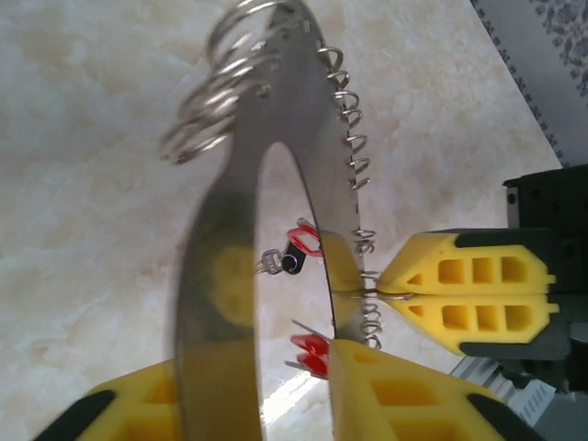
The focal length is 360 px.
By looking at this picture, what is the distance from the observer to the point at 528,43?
0.62m

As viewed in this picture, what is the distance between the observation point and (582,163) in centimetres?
64.2

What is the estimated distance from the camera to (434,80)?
1.698ft

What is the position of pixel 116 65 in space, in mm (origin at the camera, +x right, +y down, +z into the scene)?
(-164, -151, 342)

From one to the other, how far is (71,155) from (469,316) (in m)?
0.32

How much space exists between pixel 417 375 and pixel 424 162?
44.7 centimetres

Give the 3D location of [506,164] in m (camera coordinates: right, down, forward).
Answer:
(0.331, -0.089, 0.542)

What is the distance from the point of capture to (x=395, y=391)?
0.07 m

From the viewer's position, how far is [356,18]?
1.576 feet

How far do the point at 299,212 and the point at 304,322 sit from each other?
0.11 metres

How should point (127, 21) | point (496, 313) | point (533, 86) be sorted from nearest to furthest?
point (496, 313)
point (127, 21)
point (533, 86)

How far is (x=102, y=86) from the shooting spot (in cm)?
33.3

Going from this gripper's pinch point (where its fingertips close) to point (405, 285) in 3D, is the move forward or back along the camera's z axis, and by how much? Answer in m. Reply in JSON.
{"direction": "forward", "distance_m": 0.059}

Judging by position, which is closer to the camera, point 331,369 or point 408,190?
point 331,369

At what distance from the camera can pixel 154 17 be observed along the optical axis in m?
0.37

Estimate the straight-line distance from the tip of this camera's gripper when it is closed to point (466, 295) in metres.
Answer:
0.09

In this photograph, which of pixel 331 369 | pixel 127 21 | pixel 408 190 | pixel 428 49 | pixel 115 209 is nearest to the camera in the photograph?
pixel 331 369

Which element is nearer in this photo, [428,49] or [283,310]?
[283,310]

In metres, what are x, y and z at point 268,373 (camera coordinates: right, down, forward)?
(-0.018, 0.141, 0.339)

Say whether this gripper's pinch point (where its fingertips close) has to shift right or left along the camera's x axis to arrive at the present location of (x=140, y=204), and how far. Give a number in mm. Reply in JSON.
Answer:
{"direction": "left", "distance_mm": 134}

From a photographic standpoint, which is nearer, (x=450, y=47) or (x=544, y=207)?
(x=544, y=207)

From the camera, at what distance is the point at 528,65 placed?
0.64 m

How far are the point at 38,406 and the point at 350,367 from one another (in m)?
0.30

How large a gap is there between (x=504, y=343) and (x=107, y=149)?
328 mm

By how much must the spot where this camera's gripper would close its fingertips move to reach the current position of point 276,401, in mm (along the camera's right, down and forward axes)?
(-12, 133, 243)

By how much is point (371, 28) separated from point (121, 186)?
38.9cm

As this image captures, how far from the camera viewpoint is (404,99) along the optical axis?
48.5 cm
